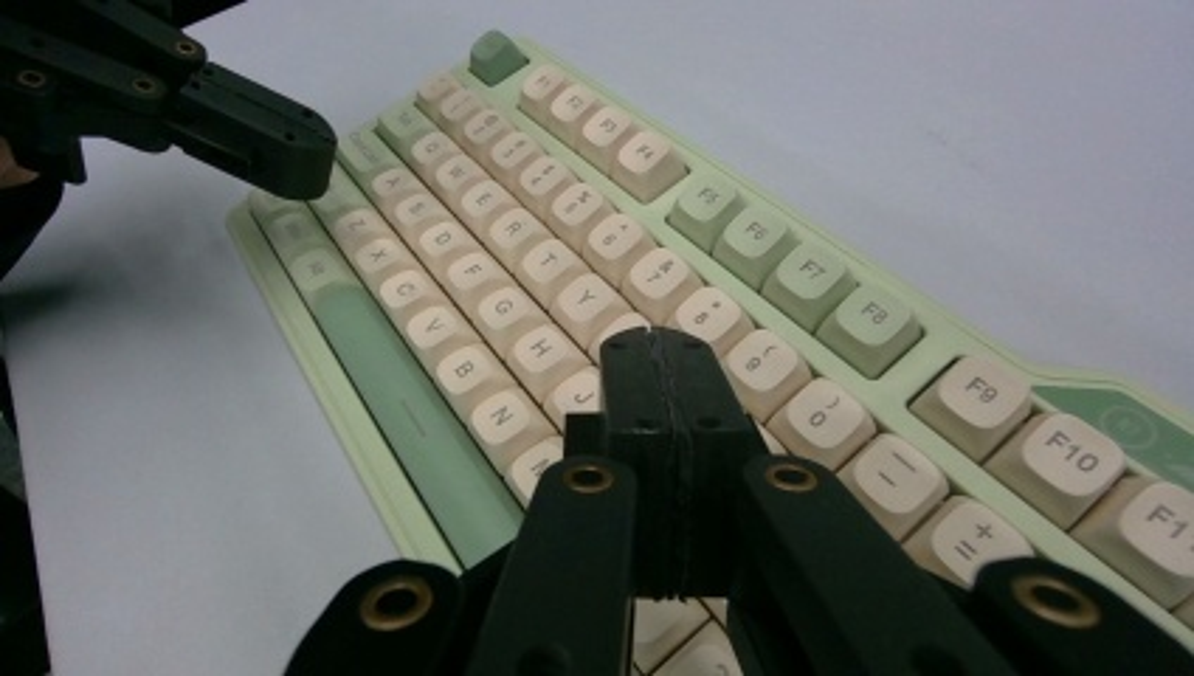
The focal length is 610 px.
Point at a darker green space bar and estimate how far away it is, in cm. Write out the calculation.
Location: (471, 502)
Edges: (385, 436), (442, 400)
Size in the image = sqrt((442 - 385)^2 + (436 - 400)^2) = 67 px
Actual size: about 1.7 cm
Depth = focal length * actual size / size in the image = 610 * 1.7 / 67 = 15.5 cm
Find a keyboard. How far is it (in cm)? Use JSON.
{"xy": [525, 226], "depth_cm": 18.7}
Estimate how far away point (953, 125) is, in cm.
22.5
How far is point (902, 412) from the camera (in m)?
0.14
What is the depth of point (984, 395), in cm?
12.7
